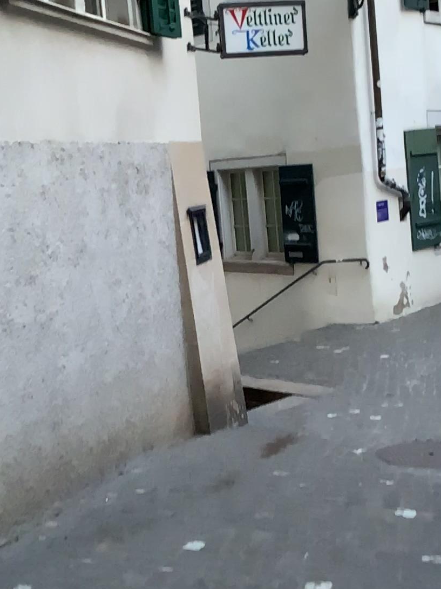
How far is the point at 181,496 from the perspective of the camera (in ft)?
15.6

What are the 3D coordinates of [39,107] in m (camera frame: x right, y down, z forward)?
(-0.96, -0.99, 4.56)

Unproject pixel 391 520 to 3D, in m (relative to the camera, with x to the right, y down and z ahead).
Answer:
(0.83, 1.09, 4.22)

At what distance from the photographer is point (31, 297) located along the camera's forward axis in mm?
4453

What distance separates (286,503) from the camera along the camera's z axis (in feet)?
14.9

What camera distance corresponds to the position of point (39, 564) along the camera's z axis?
3786 millimetres

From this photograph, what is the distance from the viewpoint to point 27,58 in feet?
14.6

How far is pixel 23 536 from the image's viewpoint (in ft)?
13.7

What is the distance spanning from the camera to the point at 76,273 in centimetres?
491

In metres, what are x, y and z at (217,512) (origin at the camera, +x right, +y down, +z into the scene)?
(-0.01, 1.09, 4.43)

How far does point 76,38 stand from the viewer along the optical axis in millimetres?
4954

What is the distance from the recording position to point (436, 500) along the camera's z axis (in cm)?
450
